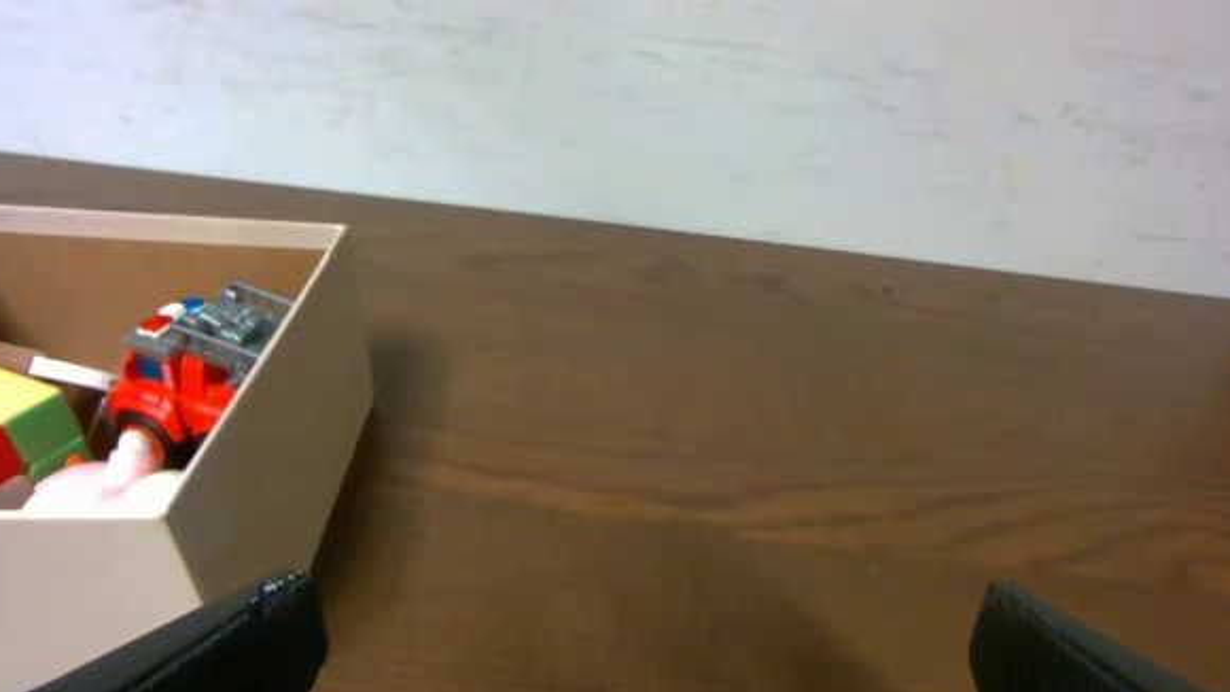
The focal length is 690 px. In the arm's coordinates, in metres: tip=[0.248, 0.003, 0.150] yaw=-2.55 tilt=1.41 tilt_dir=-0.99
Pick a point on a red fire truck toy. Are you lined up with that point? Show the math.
Red fire truck toy: pixel (194, 347)
Going straight down, the gripper lands: below the picture
Offset right in the picture ≈ -0.180 m
Offset up in the picture ≈ 0.180 m
Picture right, in the arm's axes = (cos(yaw), sin(yaw)) = (cos(-2.55), sin(-2.55)) = (-0.830, -0.558)
Picture up, in the arm's axes = (-sin(yaw), cos(yaw)) = (0.558, -0.830)
Move = offset right × picture right + offset up × picture up = -0.180 × (-0.830, -0.558) + 0.180 × (0.558, -0.830) = (0.250, -0.049) m
Target = tip + move = (0.248, 0.003) + (0.250, -0.049) = (0.498, -0.046) m
Distance to move = √(0.250² + (-0.049)²) = 0.255 m
Lined up (within 0.02 m)? 0.255 ≥ 0.02, so no
